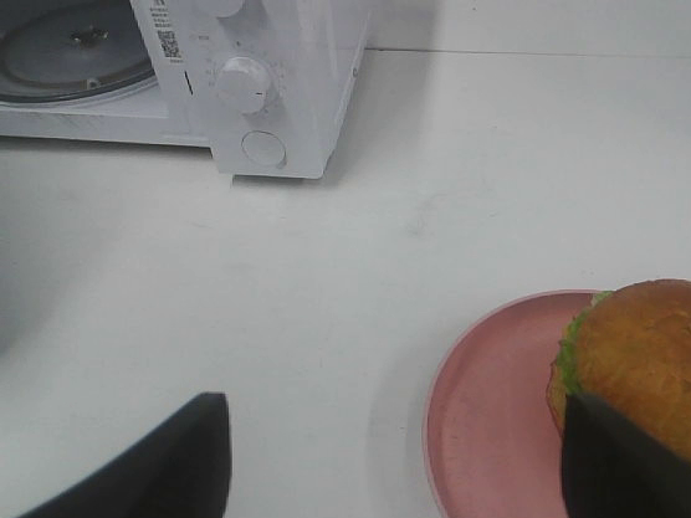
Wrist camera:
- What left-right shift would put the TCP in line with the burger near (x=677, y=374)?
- 13.8 cm to the right
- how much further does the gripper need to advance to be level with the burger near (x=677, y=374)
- about 16.1 cm
